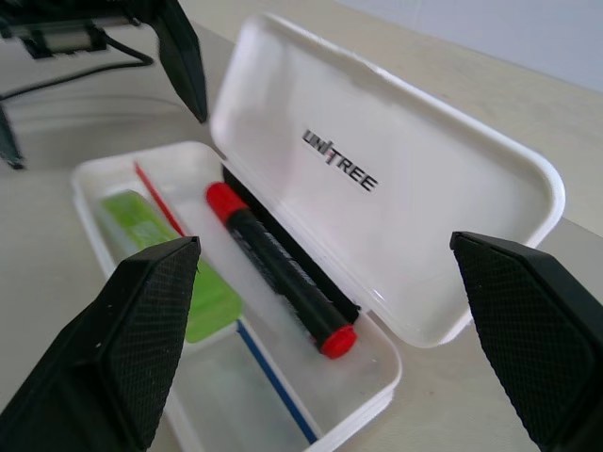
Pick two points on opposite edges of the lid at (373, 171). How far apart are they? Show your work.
True span: about 9.4 cm
Endpoints: (322, 267), (419, 89)
Span in the image = sqrt((419 - 322)^2 + (267 - 89)^2) = 203 px
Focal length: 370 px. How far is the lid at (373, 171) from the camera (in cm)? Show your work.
Distance from the camera = focal length * true span / span in the image = 370 * 9.4 / 203 = 17.1 cm
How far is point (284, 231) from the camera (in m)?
0.203
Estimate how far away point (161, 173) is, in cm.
24.4
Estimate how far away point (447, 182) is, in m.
0.149
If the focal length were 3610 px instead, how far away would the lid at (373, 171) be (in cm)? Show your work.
Distance from the camera = focal length * true span / span in the image = 3610 * 9.4 / 203 = 167.2 cm
